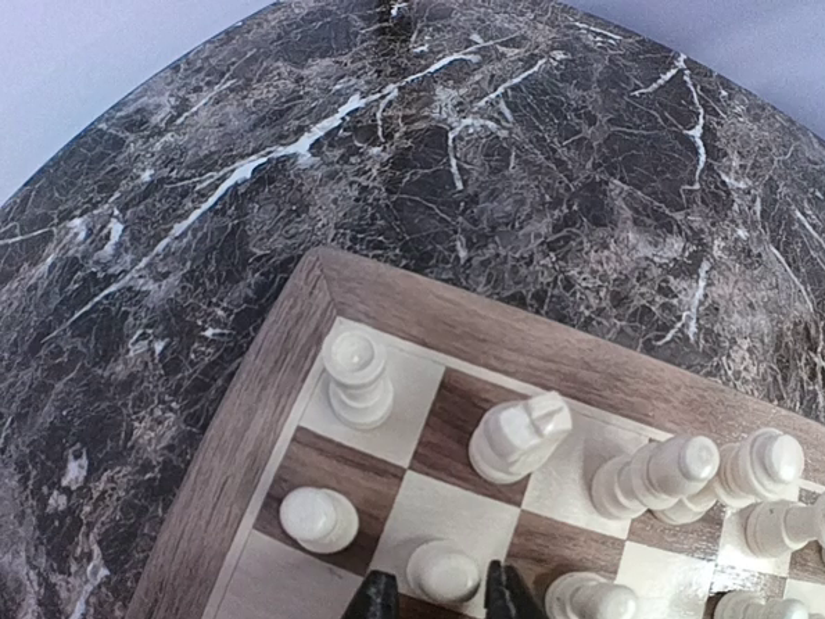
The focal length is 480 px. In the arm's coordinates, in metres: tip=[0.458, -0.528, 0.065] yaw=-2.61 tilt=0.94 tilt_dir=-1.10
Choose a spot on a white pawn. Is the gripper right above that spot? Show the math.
White pawn: pixel (444, 569)
Where the gripper would land: (440, 587)
Error right in the image: about 0.001 m
Error up in the image: about 0.004 m
Image right, in the arm's axes = (cos(yaw), sin(yaw)) = (cos(-2.61), sin(-2.61)) = (-0.862, -0.507)
Image up, in the arm's axes = (-sin(yaw), cos(yaw)) = (0.507, -0.862)
Move = error right * image right + error up * image up = 0.001 * (-0.862, -0.507) + 0.004 * (0.507, -0.862) = (0.001, -0.004) m
New position = tip + move = (0.458, -0.528) + (0.001, -0.004) = (0.459, -0.532) m
Length of the move = sqrt(0.001^2 + (-0.004)^2) = 0.004 m
Lined up (within 0.02 m)? 0.004 < 0.02, so yes
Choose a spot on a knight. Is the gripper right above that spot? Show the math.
Knight: pixel (520, 433)
Where the gripper would land: (440, 587)
Error right in the image: about 0.013 m
Error up in the image: about 0.027 m
Image right, in the arm's axes = (cos(yaw), sin(yaw)) = (cos(-2.61), sin(-2.61)) = (-0.862, -0.507)
Image up, in the arm's axes = (-sin(yaw), cos(yaw)) = (0.507, -0.862)
Move = error right * image right + error up * image up = 0.013 * (-0.862, -0.507) + 0.027 * (0.507, -0.862) = (0.002, -0.030) m
New position = tip + move = (0.458, -0.528) + (0.002, -0.030) = (0.460, -0.558) m
Length of the move = sqrt(0.002^2 + (-0.030)^2) = 0.030 m
Lined up (within 0.02 m)? 0.030 >= 0.02, so no
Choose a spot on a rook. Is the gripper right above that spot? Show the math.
Rook: pixel (357, 376)
Where the gripper would land: (440, 587)
Error right in the image: about -0.018 m
Error up in the image: about 0.041 m
Image right, in the arm's axes = (cos(yaw), sin(yaw)) = (cos(-2.61), sin(-2.61)) = (-0.862, -0.507)
Image up, in the arm's axes = (-sin(yaw), cos(yaw)) = (0.507, -0.862)
Move = error right * image right + error up * image up = -0.018 * (-0.862, -0.507) + 0.041 * (0.507, -0.862) = (0.036, -0.026) m
New position = tip + move = (0.458, -0.528) + (0.036, -0.026) = (0.494, -0.554) m
Length of the move = sqrt(0.036^2 + (-0.026)^2) = 0.044 m
Lined up (within 0.02 m)? 0.044 >= 0.02, so no
